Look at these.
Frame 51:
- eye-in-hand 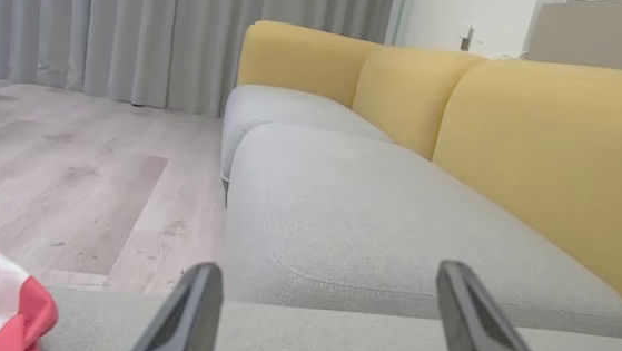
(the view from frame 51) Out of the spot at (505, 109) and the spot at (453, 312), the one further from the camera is the spot at (505, 109).
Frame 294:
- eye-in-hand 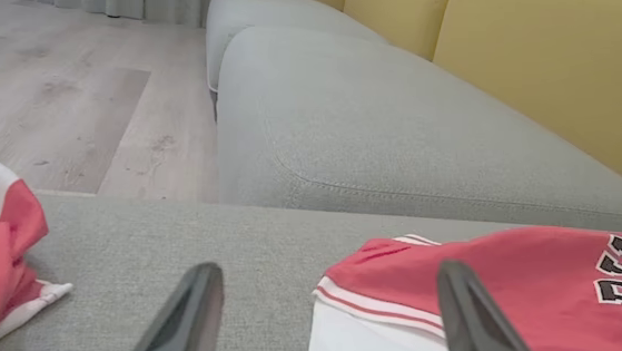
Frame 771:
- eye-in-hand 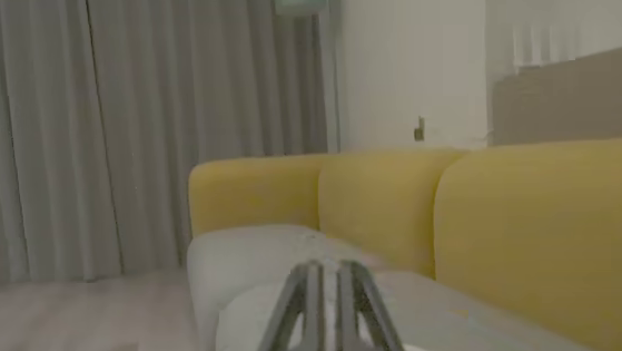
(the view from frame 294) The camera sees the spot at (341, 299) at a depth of 1 foot.
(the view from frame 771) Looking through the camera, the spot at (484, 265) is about 4 feet away.
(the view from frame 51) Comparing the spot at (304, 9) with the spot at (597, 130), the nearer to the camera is the spot at (597, 130).
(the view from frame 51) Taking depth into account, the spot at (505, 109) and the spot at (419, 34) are 6 feet apart.
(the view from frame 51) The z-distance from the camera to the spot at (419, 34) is 10 feet.
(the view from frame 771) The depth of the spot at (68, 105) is 11 feet.
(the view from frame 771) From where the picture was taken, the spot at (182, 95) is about 11 feet away.
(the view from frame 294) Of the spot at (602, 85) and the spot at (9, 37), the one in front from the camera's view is the spot at (602, 85).
